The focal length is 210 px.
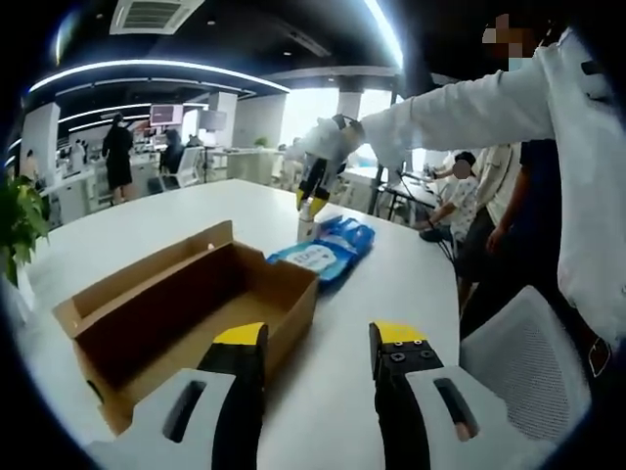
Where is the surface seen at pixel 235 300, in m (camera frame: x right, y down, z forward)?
(-0.139, 0.108, 0.304)

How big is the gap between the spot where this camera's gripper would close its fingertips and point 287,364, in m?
0.154

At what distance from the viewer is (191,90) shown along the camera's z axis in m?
3.917

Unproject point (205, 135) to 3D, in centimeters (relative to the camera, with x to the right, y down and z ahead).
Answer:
(-207.8, -177.6, 301.8)

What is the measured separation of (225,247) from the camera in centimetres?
29.2

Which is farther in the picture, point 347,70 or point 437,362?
point 347,70

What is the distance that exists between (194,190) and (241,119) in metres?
6.126

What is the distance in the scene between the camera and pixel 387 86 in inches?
144.36

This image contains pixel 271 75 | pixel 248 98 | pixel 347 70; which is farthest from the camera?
pixel 248 98

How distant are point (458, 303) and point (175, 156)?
2.945m

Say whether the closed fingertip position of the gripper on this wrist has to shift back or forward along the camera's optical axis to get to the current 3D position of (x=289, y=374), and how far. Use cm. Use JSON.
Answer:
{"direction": "forward", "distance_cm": 8.2}

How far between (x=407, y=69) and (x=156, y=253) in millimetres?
1184

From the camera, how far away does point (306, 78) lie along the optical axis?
403.9 centimetres

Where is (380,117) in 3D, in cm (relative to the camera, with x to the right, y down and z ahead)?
(12.2, -23.3, 35.8)

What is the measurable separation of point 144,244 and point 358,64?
4352 millimetres

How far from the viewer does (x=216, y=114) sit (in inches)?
113.40

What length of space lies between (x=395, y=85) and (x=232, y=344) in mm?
1116

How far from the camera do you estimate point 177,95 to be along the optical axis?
3918 mm

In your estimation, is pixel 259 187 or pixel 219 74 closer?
pixel 259 187

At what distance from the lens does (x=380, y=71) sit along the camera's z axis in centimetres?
303.6

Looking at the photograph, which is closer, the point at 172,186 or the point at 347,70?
the point at 172,186

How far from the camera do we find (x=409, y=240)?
644 mm

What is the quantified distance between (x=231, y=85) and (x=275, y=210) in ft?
19.001

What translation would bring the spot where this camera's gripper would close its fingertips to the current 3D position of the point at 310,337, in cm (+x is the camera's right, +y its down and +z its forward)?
(-1.2, 9.6, 14.3)

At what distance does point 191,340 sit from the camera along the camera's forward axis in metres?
0.211

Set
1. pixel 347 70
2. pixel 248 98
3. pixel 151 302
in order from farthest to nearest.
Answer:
pixel 248 98 → pixel 347 70 → pixel 151 302

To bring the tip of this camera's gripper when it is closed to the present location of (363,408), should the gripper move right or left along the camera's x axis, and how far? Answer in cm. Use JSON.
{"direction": "right", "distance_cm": 5.2}
